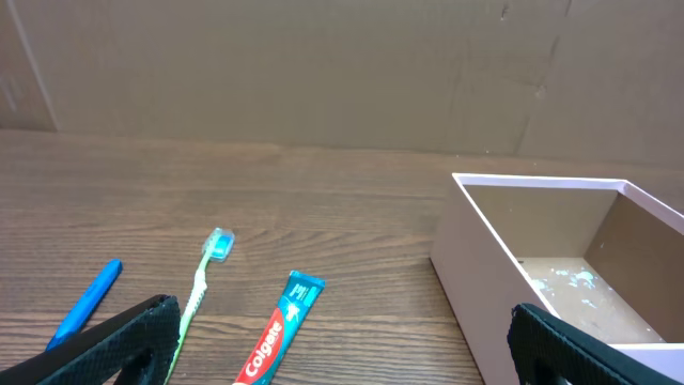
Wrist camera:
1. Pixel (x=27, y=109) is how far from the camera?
565 mm
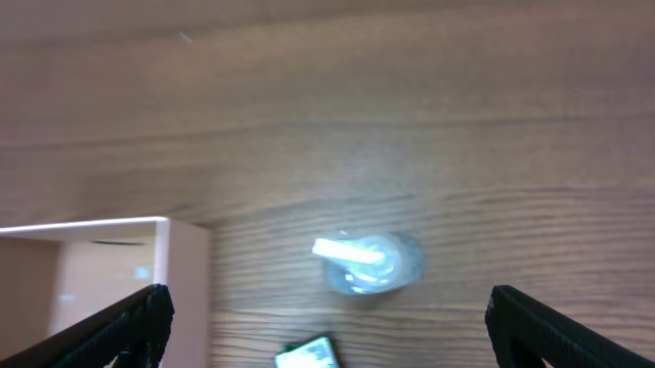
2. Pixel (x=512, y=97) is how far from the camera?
389 mm
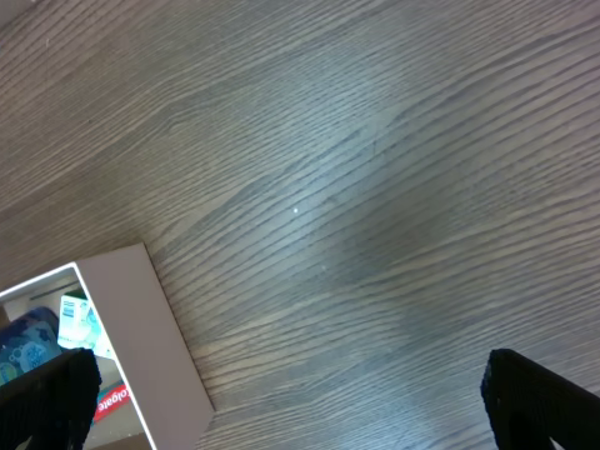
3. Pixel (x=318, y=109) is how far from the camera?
360 mm
